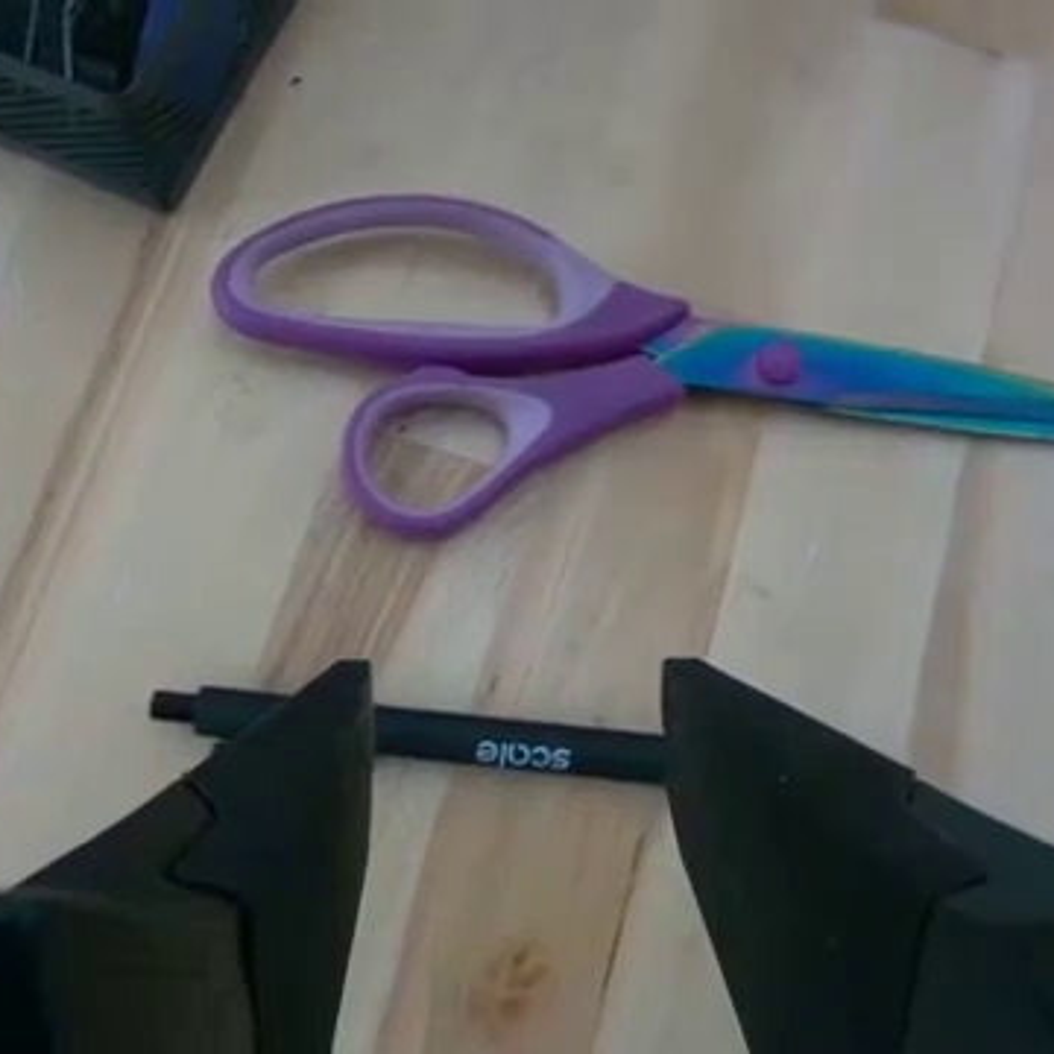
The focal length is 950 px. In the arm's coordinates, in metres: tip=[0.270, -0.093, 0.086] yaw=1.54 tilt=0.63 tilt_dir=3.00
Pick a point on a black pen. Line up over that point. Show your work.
Black pen: at (425, 742)
Going straight down, the gripper lands at: (446, 749)
Gap right in the picture ~ -0.005 m
Gap up in the picture ~ 0.002 m
Picture right, in the arm's axes = (cos(yaw), sin(yaw)) = (cos(1.54), sin(1.54)) = (0.031, 1.000)
Picture up, in the arm's axes = (-sin(yaw), cos(yaw)) = (-1.000, 0.031)
Move = gap right * picture right + gap up * picture up = -0.005 * (0.031, 1.000) + 0.002 * (-1.000, 0.031) = (-0.002, -0.005) m
New position = tip + move = (0.270, -0.093) + (-0.002, -0.005) = (0.268, -0.098) m
Distance to move = sqrt((-0.002)**2 + (-0.005)**2) = 0.005 m
Already lined up (within 0.02 m)? 0.005 < 0.02, so yes
